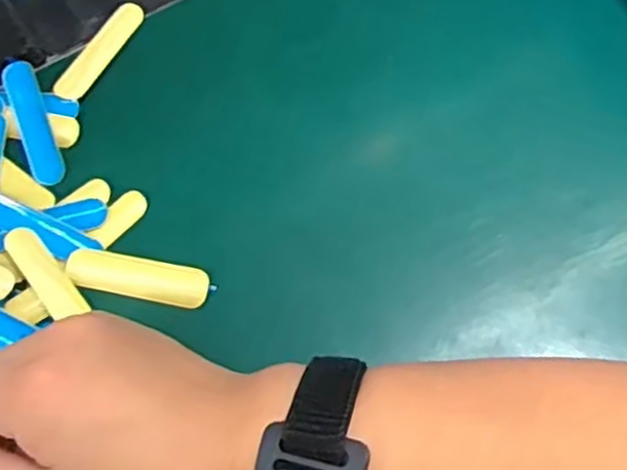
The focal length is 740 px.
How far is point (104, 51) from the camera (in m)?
0.365
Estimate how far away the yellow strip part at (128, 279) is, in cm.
32.2
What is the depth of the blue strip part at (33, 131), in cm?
34.6
